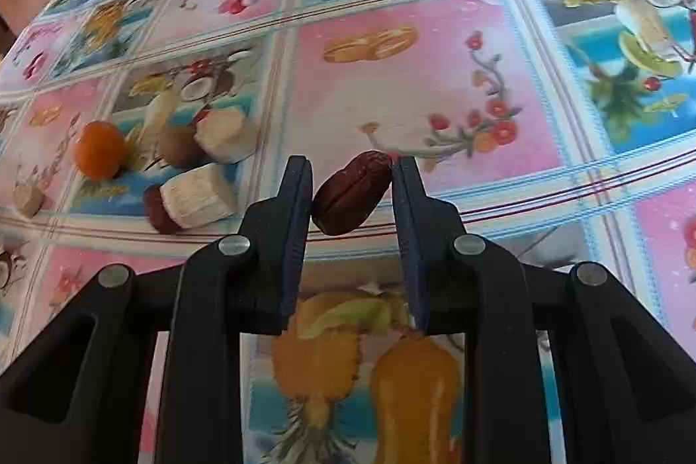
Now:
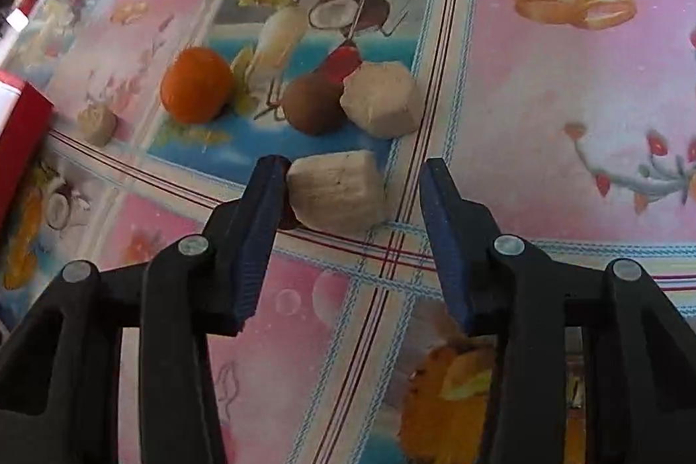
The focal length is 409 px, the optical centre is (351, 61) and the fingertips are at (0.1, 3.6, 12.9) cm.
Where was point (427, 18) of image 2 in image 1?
[261, 78]
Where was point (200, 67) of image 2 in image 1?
[99, 135]
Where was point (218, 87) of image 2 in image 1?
[115, 150]
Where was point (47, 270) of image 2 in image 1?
out of view
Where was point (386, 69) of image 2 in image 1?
[225, 112]
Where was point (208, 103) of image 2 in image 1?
[108, 163]
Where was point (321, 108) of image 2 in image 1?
[190, 153]
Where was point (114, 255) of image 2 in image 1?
[48, 294]
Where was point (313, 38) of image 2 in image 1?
[183, 109]
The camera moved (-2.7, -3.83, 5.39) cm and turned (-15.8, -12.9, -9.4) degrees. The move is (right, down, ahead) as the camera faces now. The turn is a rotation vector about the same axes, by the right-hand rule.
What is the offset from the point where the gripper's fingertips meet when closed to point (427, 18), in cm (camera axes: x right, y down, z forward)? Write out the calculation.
Match in image 1: (261, 78)
Lens distortion: small
With the camera's turn undone = (261, 78) rotated by (15.8, 12.9, 9.4) degrees = (361, -43)
Disparity in x = 361 − 427 = -66 px
Pixels from centre = 361 − 351 = 10 px
Depth = (focal length × move right − pixels from centre × move ahead) / disparity = (409 × (-2.7) − 10 × 5.39) / (-66) = (-1104.3 − 53.9) / (-66) = -1158.2 / (-66) = 17.5 cm
Right of the camera = (x − centre x) × depth / focal length = (427 − 351) × 17.5 / 409 = 3.3 cm
Down from the camera = (y − centre y) × depth / focal length = (18 − 61) × 17.5 / 409 = -1.8 cm
From the fingertips = (right, down, depth) − fingertips = (3.3, -1.8, 17.5) − (0.1, 3.6, 12.9) = (3.2, -5.4, 4.6) cm
Between the fingers? no
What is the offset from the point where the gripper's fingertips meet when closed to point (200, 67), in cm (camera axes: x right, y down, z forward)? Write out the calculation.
Match in image 1: (99, 135)
Lens distortion: noticeable, but triangulation still works here
With the camera's turn undone = (99, 135) rotated by (15.8, 12.9, 9.4) degrees = (213, -11)
Disparity in y = -11 − 67 = -78 px
Pixels from centre = -11 − 61 = -72 px
Depth = (focal length × move down − pixels from centre × move ahead) / disparity = (409 × (-3.83) − (-72) × 5.39) / (-78) = (-1566.47 − (-388.08)) / (-78) = -1178.39 / (-78) = 15.1 cm
Right of the camera ≈ -5.9 cm
Down from the camera ≈ 0.2 cm
From the fingertips = (right, down, depth) − fingertips = (-5.9, 0.2, 15.1) − (0.1, 3.6, 12.9) = (-6.0, -3.4, 2.2) cm
Between the fingers? no
